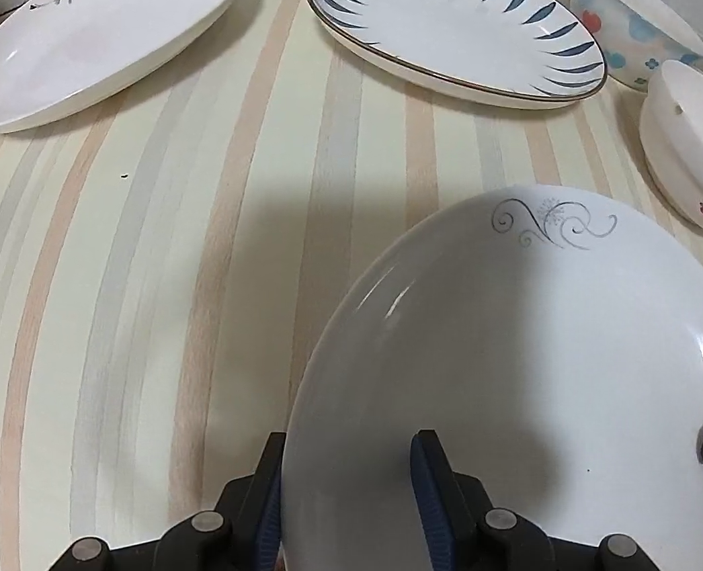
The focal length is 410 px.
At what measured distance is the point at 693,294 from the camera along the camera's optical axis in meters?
0.134

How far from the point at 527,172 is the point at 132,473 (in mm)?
207

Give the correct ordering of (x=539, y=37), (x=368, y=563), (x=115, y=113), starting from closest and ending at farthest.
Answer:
(x=368, y=563)
(x=115, y=113)
(x=539, y=37)

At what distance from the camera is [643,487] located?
0.121 metres

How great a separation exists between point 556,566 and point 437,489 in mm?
32

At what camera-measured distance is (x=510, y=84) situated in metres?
0.202

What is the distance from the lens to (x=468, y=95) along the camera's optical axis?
0.172 metres

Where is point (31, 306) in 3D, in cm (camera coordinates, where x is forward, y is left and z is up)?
(13.3, 13.3, -0.4)

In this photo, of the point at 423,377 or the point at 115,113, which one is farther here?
the point at 115,113

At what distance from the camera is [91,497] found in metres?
0.110

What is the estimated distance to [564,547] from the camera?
2.48 inches

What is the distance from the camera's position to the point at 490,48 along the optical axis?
215 millimetres

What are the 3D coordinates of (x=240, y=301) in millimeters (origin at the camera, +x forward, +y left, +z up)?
(141, 39, -5)

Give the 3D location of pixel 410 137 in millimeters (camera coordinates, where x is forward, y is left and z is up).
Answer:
(177, -26, 68)

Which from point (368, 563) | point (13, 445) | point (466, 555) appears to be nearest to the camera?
point (466, 555)

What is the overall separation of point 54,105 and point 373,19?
180 mm

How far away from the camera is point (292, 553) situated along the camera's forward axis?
8.2cm

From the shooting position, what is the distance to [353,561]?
0.286 ft

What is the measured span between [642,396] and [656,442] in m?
0.022

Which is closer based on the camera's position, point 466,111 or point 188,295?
point 188,295

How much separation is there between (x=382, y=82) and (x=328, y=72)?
0.027m

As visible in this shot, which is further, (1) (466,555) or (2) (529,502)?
(2) (529,502)

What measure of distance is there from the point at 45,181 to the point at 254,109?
0.360 feet
